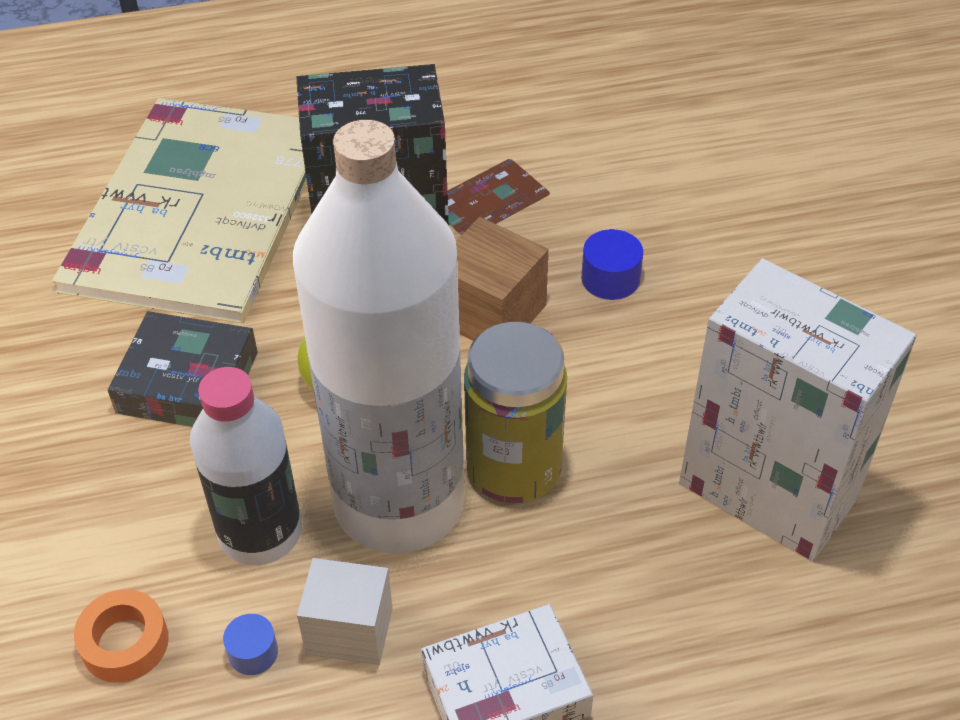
pixel (419, 464) depth value	806 millimetres
camera-to-book at (191, 212) distance	1062 millimetres
point-to-point distance the book at (191, 212)–the block at (498, 278)	272 millimetres
camera range to the block at (498, 278)	949 millimetres
pixel (199, 576) depth estimate	865 millimetres
the bottle at (245, 470) distance to camera	792 millimetres
estimated depth of the box at (508, 672)	789 millimetres
